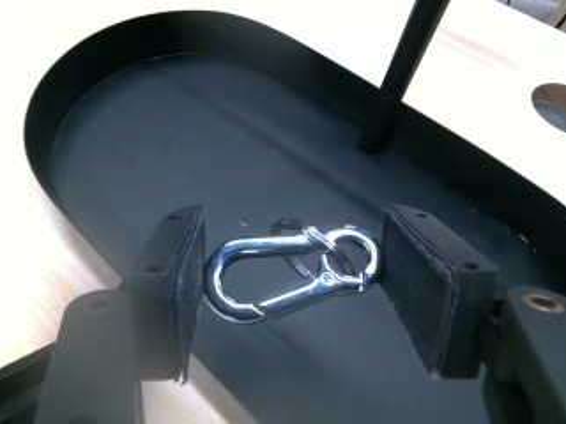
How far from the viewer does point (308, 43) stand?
0.268m

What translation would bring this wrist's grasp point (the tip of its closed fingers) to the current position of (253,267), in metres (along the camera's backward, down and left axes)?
(-0.064, 0.019, 0.015)

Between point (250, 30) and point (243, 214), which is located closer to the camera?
point (243, 214)

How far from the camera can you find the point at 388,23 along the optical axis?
11.31 inches

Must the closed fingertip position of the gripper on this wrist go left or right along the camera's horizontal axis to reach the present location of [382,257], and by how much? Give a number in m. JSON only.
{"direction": "right", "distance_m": 0.023}

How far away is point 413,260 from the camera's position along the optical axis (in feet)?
0.283

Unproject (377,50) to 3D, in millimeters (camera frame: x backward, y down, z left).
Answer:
(-270, -112, -65)

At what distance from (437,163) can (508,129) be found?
0.244 ft

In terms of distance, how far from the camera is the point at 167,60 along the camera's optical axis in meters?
0.242

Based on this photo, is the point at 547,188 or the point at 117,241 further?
the point at 547,188

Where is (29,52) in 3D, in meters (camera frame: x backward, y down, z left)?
(-0.235, -0.103, 0.163)

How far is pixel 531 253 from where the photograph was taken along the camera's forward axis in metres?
0.195

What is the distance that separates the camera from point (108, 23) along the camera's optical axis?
0.841ft

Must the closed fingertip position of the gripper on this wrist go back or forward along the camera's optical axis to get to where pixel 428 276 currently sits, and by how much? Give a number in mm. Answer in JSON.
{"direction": "back", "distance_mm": 33}

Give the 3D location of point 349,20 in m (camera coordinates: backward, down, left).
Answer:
(-0.284, -0.141, -0.048)

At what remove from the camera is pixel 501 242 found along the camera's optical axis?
196 mm

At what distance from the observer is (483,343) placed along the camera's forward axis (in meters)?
0.072

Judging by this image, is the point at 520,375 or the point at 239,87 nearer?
the point at 520,375

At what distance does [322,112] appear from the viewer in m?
0.230

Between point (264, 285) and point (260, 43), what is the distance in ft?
0.490

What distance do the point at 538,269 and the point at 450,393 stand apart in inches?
3.09

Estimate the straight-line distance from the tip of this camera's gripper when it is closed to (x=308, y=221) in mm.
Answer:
80

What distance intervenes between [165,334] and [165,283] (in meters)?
0.011

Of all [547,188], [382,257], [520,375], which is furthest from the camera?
[547,188]

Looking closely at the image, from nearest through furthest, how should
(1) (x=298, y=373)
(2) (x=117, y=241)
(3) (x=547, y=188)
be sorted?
(1) (x=298, y=373) < (2) (x=117, y=241) < (3) (x=547, y=188)

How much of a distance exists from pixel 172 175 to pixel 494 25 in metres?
0.274

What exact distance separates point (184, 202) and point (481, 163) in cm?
14.6
